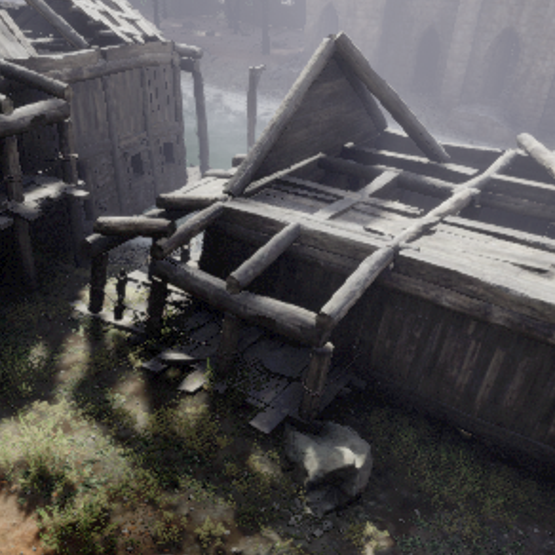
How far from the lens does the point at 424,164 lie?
1921cm

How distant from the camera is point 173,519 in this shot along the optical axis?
10653mm

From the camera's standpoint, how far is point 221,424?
13052 mm

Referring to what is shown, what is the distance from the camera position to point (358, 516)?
11316mm

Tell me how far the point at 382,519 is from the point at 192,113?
1466 inches

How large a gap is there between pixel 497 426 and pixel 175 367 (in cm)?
729

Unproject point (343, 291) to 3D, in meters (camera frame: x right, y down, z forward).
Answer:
(1.21, 0.37, 12.32)

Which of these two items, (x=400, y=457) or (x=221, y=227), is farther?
(x=221, y=227)

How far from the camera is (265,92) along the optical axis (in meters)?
46.5

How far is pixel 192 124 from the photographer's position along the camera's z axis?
42.3 meters

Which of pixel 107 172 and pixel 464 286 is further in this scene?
pixel 107 172

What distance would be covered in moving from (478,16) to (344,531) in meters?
36.2

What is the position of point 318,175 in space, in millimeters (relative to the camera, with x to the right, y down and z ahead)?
(1084, -2878, 19420)

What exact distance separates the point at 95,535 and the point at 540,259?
1040cm

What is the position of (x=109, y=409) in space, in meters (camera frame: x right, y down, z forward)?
(-3.84, 3.02, 13.18)

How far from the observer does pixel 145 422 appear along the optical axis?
13011 millimetres

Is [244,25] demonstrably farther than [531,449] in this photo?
Yes

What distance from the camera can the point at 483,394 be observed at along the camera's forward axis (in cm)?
1315

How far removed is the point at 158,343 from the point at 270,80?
3633 centimetres

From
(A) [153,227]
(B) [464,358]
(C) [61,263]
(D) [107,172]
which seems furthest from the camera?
(D) [107,172]

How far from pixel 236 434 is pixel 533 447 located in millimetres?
6027

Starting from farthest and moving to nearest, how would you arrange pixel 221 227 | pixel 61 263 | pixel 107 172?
pixel 107 172, pixel 61 263, pixel 221 227

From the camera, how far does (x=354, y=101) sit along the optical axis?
20.2 m
